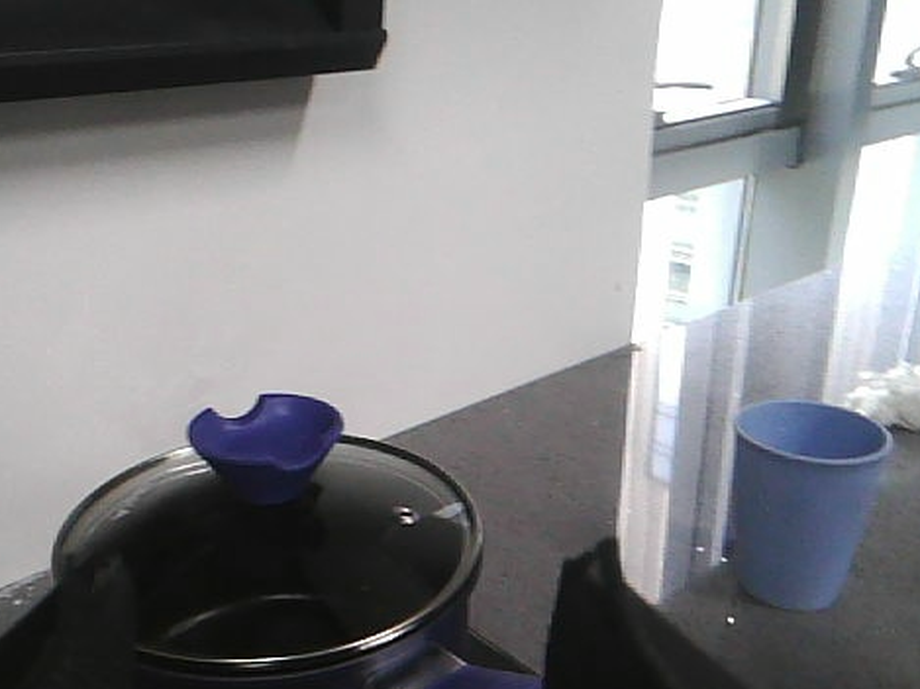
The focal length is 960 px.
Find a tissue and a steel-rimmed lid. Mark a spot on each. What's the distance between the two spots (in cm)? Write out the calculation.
Tissue: at (905, 397), depth ≈ 74.6 cm
Steel-rimmed lid: at (203, 544), depth ≈ 36.9 cm
Gap across the image ≈ 48.6 cm
Depth gap = 74.6 − 36.9 = 37.7 cm
Total distance = √(gap across the image² + depth gap²) = √(48.6² + 37.7²) = 61.5 cm
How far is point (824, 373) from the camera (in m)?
0.84
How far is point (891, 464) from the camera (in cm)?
69.9
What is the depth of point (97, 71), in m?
0.51
